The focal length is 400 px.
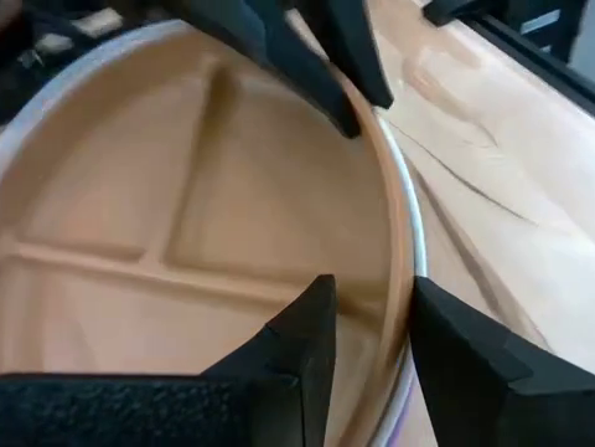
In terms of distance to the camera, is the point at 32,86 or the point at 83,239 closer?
the point at 83,239

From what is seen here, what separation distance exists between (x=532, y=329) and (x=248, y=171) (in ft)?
0.412

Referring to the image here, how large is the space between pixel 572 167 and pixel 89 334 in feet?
0.736

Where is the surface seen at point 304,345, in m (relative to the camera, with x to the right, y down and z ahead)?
(0.001, 0.021, 0.067)

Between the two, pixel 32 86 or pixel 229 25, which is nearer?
pixel 229 25

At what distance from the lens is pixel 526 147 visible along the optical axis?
0.666 feet

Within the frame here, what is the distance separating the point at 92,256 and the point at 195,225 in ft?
0.141

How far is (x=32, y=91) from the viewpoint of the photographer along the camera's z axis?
1.196ft

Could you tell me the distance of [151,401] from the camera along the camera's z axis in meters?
0.035

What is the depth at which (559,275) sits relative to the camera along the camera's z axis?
16.0cm

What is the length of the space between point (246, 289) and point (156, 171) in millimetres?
61

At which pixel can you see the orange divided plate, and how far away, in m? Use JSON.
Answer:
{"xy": [171, 224], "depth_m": 0.153}

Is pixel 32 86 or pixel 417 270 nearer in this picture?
pixel 417 270

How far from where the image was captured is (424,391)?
0.087 m

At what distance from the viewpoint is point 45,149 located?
0.162m

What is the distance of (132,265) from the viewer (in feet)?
0.498

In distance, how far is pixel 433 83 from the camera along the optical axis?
253 mm

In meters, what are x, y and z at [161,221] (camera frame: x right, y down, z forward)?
(-0.051, -0.001, 0.154)
